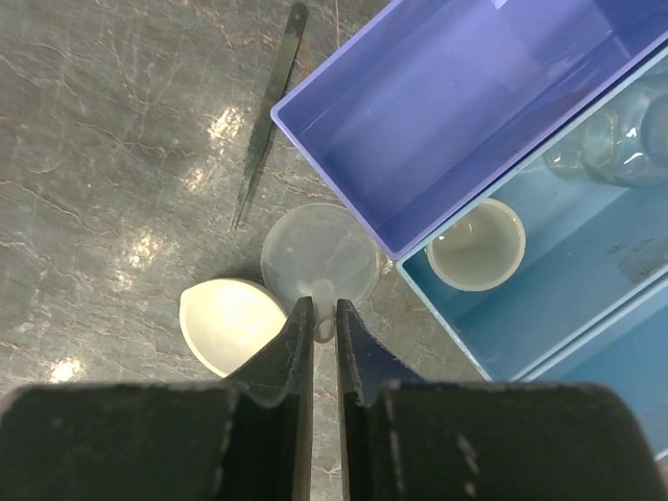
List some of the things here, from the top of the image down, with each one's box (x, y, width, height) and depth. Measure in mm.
- blue plastic tray: [272, 0, 396, 257], 215 mm
- blue plastic tray: [398, 48, 270, 332], 205 mm
- clear glass bottle: [545, 74, 123, 114], 160 mm
- blue plastic tray: [525, 276, 143, 181], 230 mm

